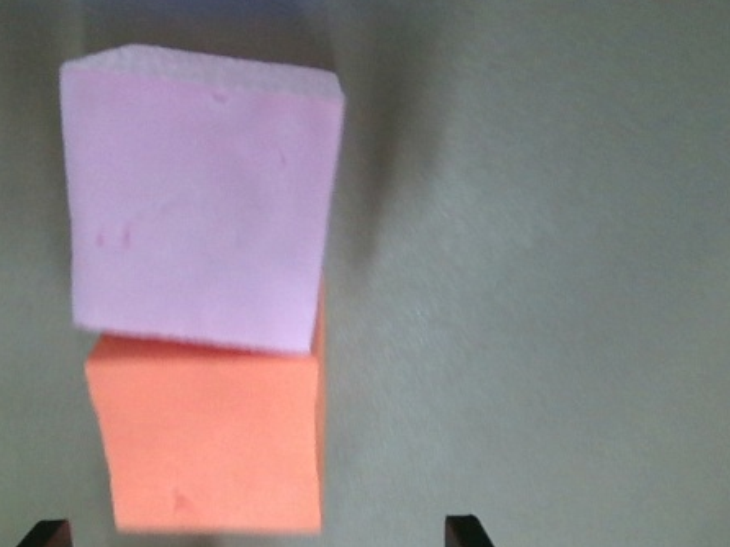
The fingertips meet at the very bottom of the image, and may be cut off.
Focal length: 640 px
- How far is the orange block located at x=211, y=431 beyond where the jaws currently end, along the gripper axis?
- That'd be 1.3 centimetres.
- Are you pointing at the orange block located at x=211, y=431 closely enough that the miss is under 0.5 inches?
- no
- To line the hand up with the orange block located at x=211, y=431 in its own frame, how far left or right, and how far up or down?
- Shift 1.4 centimetres to the left and 2.1 centimetres up.
